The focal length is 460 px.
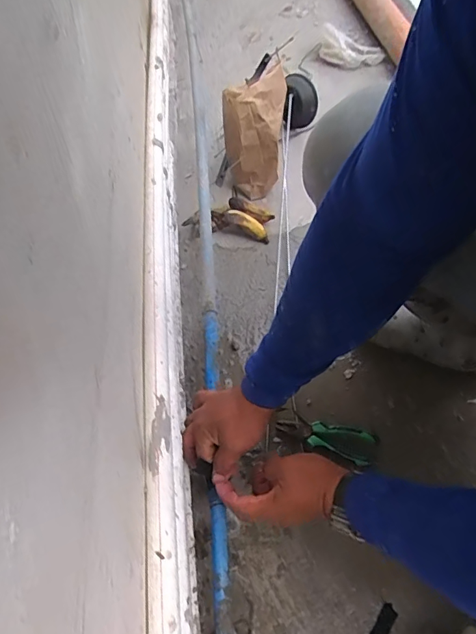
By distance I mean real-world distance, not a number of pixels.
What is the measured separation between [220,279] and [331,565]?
53.1 centimetres

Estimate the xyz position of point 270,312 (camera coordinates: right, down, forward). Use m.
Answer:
(0.061, -0.007, 0.866)

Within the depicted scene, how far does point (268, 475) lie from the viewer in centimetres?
55.2

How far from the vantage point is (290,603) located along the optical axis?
0.597 metres

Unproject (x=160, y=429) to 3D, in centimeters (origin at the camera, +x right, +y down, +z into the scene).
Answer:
(-7.5, 11.0, 44.4)

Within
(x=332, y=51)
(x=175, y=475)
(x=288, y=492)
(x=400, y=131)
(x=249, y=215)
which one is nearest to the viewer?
(x=400, y=131)

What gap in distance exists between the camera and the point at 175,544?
0.390m

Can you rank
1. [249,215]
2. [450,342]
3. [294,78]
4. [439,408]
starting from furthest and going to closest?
[294,78] → [249,215] → [439,408] → [450,342]

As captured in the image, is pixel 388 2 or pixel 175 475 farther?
pixel 388 2

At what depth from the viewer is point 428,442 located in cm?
73.9

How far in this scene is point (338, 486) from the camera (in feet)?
1.624

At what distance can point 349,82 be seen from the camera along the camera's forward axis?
140.2 centimetres

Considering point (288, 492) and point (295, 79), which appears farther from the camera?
point (295, 79)

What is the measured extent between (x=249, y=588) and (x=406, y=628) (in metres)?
0.204

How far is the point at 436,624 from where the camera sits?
57.9 centimetres

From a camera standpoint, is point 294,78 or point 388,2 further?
point 388,2

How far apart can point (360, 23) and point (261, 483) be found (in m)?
1.594

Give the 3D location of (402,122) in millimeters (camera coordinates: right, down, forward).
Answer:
(106, -126, 304)

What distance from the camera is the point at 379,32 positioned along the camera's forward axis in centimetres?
144.4

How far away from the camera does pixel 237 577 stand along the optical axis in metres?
0.613

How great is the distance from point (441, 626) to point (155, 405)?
1.550 feet

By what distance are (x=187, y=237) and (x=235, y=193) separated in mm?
202
